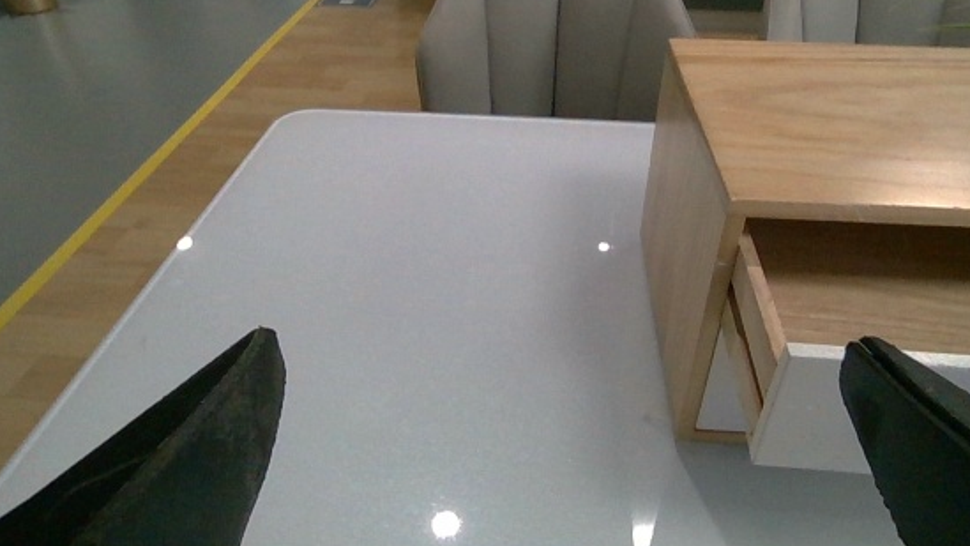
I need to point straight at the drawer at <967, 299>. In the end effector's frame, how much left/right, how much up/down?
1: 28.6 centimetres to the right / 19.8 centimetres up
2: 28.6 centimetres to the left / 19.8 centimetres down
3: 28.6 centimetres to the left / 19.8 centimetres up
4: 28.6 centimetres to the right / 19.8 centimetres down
4
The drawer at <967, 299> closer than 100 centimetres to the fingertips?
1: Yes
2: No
1
